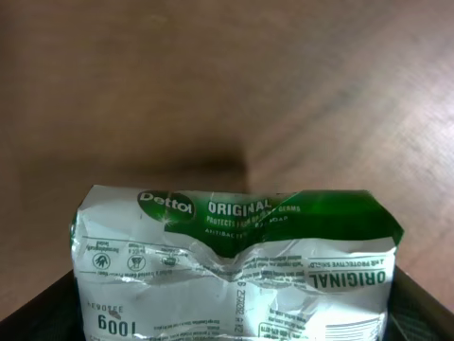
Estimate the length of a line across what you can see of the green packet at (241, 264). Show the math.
Real size ≈ 7.8 cm
Opposite edges: (72, 262), (393, 266)
Apparent size = √((393 - 72)² + (266 - 262)²) = 321 px
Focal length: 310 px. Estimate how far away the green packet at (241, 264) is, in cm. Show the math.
Distance = focal length × real size / apparent size = 310 × 7.8 / 321 = 7.5 cm
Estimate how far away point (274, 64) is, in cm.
12.0
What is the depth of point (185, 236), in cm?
7.6
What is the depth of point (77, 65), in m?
0.123
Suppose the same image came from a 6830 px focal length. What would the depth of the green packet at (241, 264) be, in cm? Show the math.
Distance = focal length × real size / apparent size = 6830 × 7.8 / 321 = 166.0 cm
